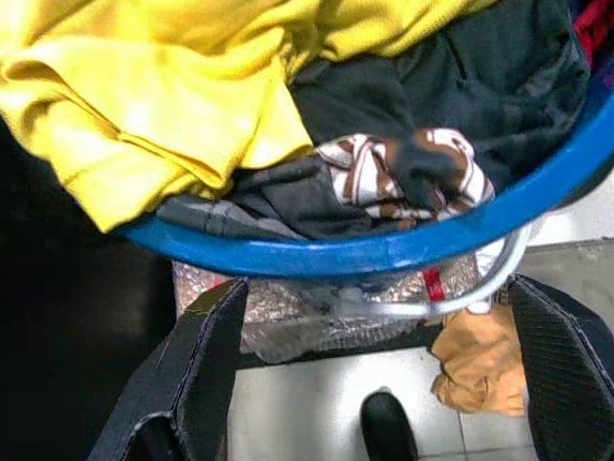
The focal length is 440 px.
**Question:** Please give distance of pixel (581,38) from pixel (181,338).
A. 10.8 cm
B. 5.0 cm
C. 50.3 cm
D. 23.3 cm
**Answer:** D

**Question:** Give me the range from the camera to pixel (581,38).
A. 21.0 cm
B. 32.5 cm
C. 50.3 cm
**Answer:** A

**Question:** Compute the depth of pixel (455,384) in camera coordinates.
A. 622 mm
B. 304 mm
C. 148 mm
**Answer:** A

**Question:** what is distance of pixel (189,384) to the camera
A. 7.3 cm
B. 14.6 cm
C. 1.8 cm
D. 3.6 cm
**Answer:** A

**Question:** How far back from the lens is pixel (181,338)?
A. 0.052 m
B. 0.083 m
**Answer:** B

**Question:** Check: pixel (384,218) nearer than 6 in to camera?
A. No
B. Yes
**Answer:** A

